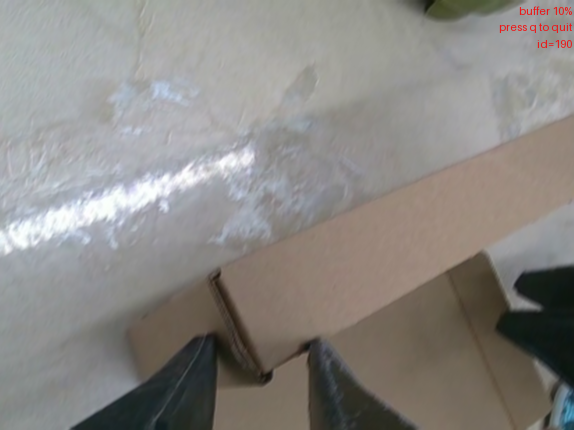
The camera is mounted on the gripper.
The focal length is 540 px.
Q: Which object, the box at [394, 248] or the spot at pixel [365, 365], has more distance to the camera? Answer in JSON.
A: {"result": "spot at pixel [365, 365]"}
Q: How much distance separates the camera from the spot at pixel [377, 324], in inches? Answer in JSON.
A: {"result_in": 12.3}
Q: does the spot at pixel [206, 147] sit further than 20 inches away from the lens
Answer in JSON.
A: {"result": false}
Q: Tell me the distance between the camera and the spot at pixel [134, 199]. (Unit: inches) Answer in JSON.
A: {"result_in": 10.1}
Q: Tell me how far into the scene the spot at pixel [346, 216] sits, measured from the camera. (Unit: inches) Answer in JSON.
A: {"result_in": 6.2}
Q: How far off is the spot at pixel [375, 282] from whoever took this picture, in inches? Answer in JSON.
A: {"result_in": 6.0}
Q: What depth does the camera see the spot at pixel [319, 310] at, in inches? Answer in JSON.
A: {"result_in": 5.7}
